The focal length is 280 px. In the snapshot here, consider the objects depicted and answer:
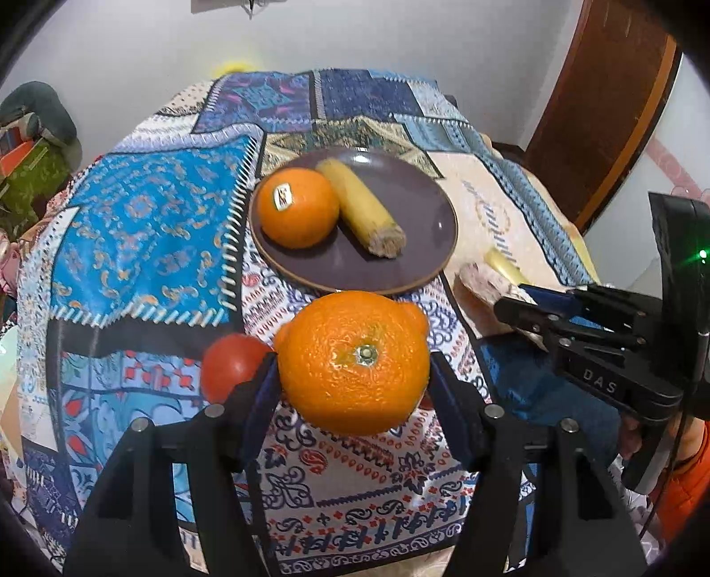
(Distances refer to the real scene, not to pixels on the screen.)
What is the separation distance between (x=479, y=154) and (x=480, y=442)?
456 millimetres

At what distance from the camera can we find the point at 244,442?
0.213 ft

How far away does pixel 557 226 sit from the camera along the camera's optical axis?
31.6cm

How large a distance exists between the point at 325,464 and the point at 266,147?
1.177 ft

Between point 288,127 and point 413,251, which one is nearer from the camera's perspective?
point 413,251

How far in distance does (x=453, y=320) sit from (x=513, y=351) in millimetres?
60

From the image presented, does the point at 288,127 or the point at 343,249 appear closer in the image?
the point at 343,249

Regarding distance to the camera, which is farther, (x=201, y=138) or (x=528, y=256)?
(x=201, y=138)

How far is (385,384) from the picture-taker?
0.296 feet

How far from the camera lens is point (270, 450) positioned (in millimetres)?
135

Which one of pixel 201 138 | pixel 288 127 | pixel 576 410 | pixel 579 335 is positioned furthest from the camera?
pixel 288 127

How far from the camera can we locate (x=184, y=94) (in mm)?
338

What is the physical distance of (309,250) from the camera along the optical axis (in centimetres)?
22.3

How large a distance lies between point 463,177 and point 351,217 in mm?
213

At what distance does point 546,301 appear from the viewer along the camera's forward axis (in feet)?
0.538

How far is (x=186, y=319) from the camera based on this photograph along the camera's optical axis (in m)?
0.178

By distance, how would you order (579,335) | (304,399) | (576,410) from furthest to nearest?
1. (576,410)
2. (579,335)
3. (304,399)

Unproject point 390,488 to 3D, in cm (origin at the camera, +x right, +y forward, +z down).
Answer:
(2.0, 12.6, 11.5)

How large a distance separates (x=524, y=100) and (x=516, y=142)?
0.415m

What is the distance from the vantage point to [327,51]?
2.965ft

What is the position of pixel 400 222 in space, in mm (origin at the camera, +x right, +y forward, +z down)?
(43, 255, -63)

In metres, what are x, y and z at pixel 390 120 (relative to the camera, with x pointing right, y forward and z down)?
(0.062, 0.418, -0.297)

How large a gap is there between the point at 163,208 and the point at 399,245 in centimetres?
23.4
